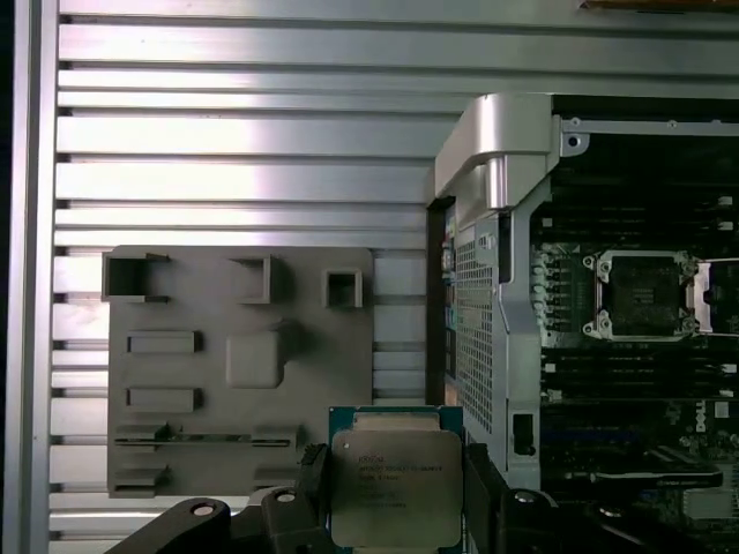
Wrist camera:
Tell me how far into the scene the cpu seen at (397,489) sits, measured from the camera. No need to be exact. 6 in.
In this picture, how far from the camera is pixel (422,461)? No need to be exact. 6 in.
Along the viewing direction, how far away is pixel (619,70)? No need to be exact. 16 in.
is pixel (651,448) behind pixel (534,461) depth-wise Yes.
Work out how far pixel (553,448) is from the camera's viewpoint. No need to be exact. 14 in.
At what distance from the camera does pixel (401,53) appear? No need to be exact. 15 in.
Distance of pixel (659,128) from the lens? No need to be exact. 9 in.
